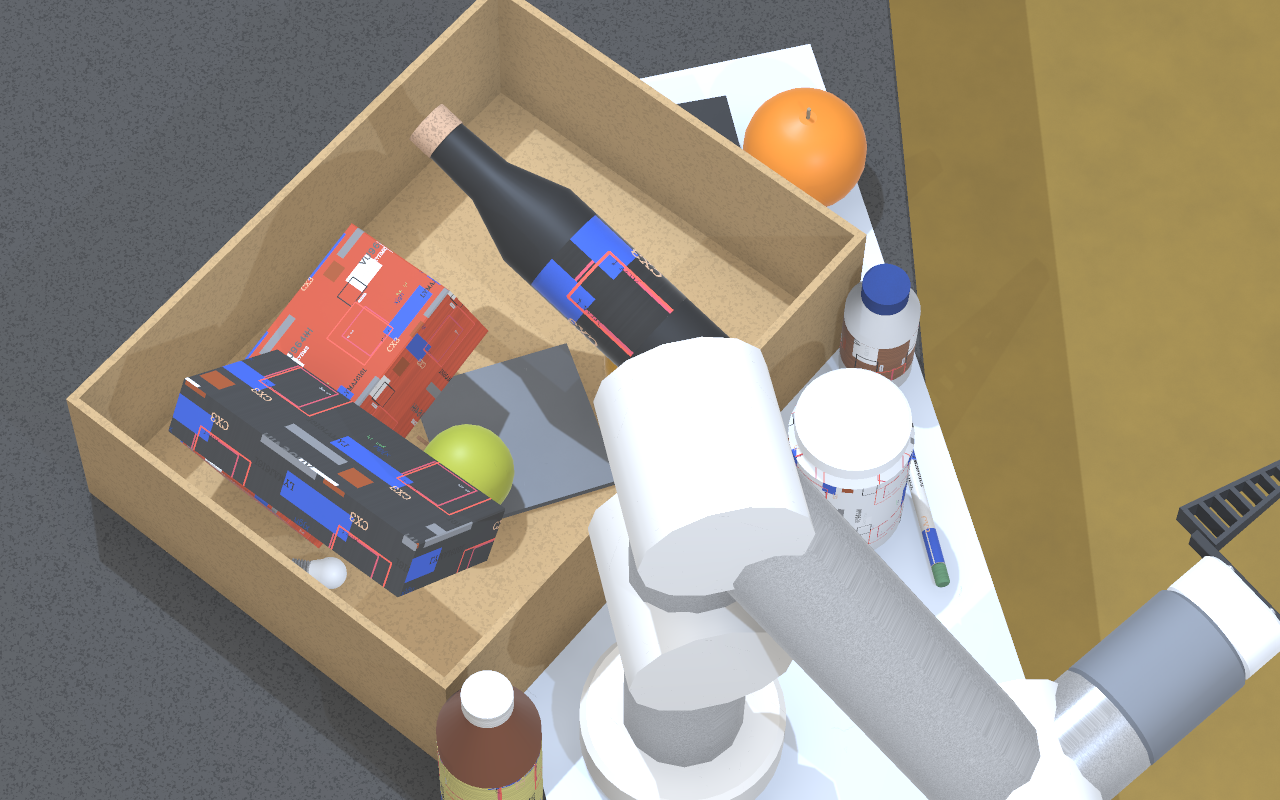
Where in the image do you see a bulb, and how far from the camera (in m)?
[325, 570], 2.240 m

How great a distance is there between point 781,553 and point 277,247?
521mm

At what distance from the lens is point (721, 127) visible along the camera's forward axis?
2378 mm

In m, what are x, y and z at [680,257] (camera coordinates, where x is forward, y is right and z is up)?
(2.376, 0.026, 0.093)

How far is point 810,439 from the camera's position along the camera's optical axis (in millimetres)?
2182

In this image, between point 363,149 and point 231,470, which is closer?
point 231,470

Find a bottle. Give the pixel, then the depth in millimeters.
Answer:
[564,248], 2199 millimeters

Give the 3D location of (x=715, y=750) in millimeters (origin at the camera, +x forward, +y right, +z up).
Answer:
(2159, 45, -208)

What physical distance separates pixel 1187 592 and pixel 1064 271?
120.1 centimetres

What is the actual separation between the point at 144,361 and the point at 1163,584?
117.6 cm

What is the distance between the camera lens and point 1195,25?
133.78 inches

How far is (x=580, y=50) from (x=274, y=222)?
0.227m

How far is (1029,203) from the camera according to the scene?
129.90 inches

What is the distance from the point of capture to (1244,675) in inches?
81.76

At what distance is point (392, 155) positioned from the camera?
2.352 meters

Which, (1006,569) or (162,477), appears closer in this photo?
(162,477)

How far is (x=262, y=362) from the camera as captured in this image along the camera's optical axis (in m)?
2.190

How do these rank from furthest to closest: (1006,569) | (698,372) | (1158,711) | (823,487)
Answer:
(1006,569) → (823,487) → (1158,711) → (698,372)

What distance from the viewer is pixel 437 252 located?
93.50 inches
